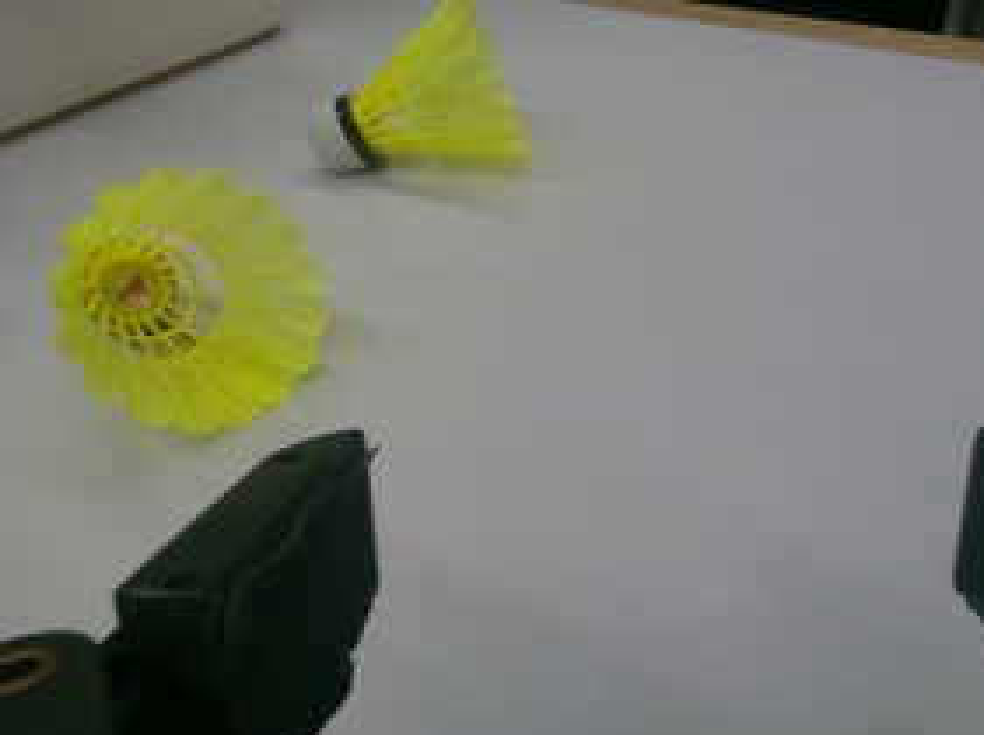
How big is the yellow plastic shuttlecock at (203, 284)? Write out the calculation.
Actual size ≈ 6.3 cm
Opposite edges: (93, 385), (282, 213)
Apparent size = √((282 - 93)² + (385 - 213)²) = 256 px
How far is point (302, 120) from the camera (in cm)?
34.2
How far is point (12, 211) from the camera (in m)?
0.29
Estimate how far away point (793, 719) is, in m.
0.14
